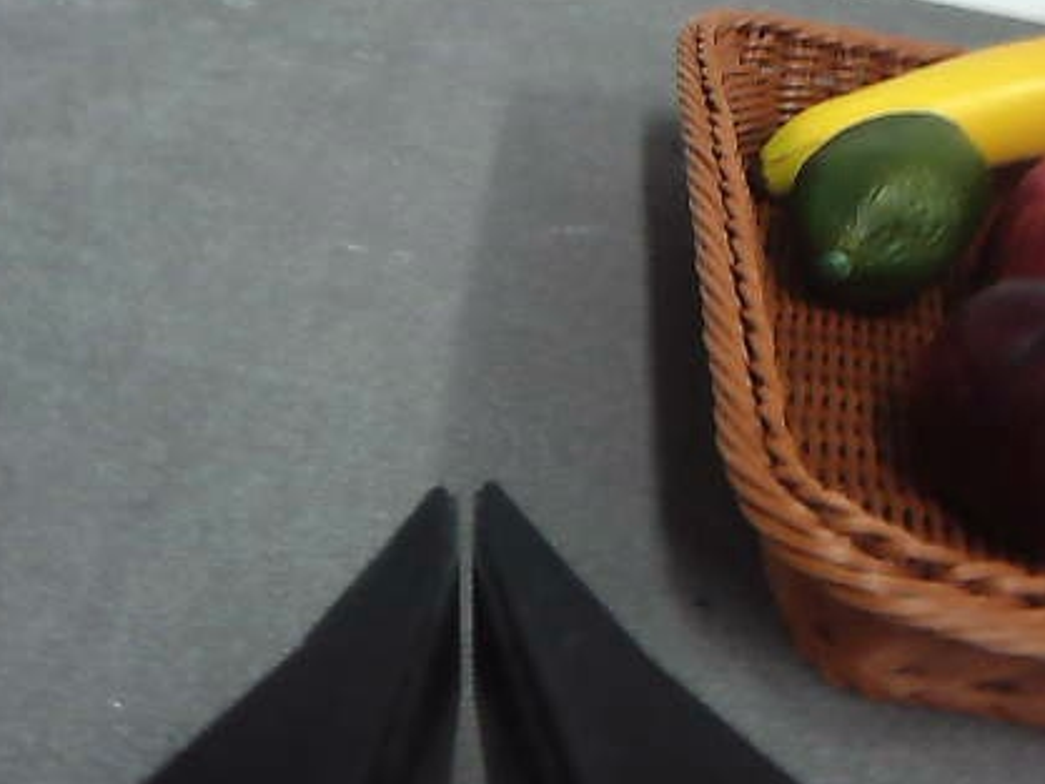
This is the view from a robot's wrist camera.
width (the green avocado) - 2.4 in
